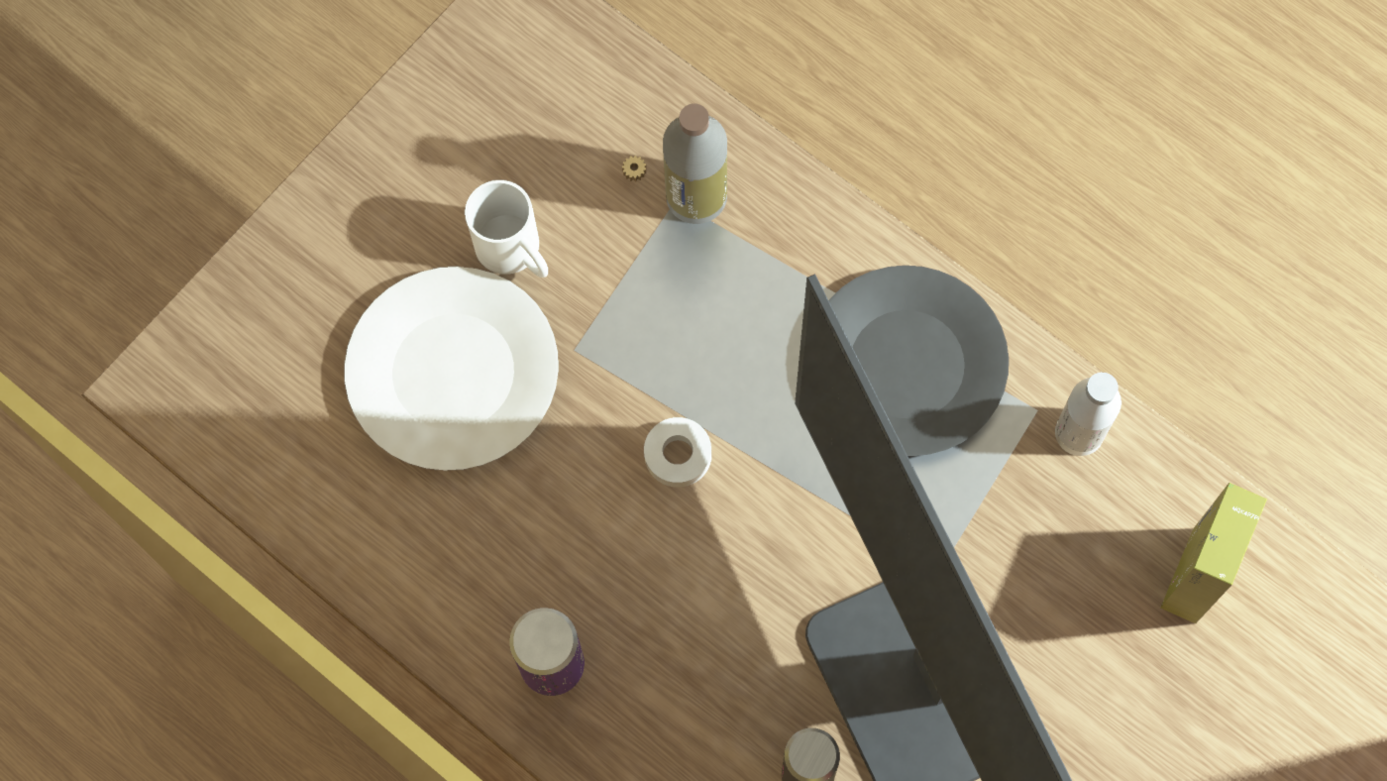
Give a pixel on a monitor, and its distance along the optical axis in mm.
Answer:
[924,592], 2060 mm

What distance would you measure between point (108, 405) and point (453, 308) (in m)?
0.38

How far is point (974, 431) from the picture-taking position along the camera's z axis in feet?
7.87

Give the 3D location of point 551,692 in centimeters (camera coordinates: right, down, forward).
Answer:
(-14.3, 30.3, 231.7)

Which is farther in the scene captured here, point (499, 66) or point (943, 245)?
point (943, 245)

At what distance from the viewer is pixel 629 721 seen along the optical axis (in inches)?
91.80

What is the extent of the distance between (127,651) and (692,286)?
1.04 meters

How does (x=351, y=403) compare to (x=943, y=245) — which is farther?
(x=943, y=245)

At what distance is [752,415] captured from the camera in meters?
2.43

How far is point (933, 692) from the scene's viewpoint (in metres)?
2.31

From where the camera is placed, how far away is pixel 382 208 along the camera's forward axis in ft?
8.22

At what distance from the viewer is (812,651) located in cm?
234.1

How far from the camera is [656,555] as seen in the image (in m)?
2.38

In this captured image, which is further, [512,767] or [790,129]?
[790,129]

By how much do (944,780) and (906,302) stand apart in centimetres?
50.8

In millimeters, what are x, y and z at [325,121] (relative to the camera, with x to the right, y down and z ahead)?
(-522, -381, 3265)

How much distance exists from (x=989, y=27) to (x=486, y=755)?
1248 mm

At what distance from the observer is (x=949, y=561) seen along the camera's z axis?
189.6 centimetres
